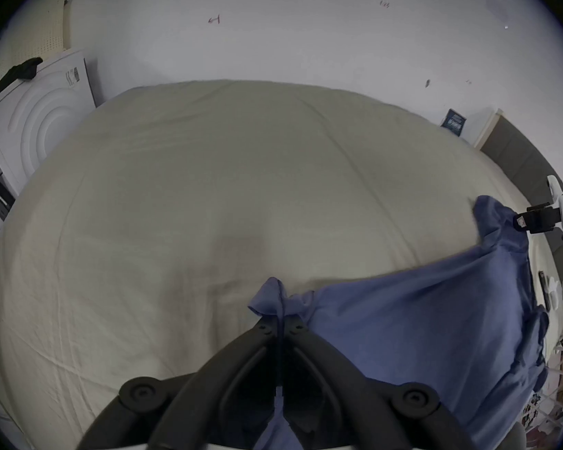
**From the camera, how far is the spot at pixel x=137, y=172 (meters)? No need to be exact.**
0.23 m

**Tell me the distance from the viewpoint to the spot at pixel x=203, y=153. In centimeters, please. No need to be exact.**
26 cm

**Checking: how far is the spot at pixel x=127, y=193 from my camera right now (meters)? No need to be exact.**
0.20 m

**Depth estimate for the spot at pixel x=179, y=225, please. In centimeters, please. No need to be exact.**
19 cm

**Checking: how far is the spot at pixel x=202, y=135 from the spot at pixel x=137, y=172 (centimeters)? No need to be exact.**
13 cm

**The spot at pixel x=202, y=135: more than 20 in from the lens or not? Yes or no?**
No

